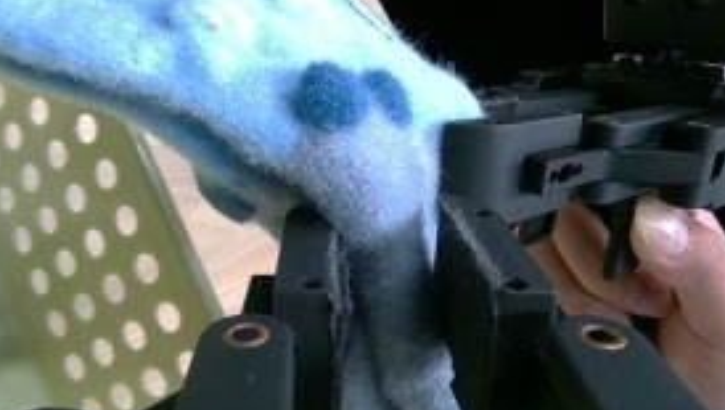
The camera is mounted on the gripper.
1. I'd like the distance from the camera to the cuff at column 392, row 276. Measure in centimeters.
9.5 cm
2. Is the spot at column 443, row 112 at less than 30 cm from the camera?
Yep
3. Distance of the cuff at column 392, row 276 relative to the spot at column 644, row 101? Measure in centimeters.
12.2 cm
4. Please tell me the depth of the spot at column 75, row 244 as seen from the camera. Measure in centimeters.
17.4 cm
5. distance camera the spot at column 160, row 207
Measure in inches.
6.2 in
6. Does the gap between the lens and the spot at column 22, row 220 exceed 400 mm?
Nope
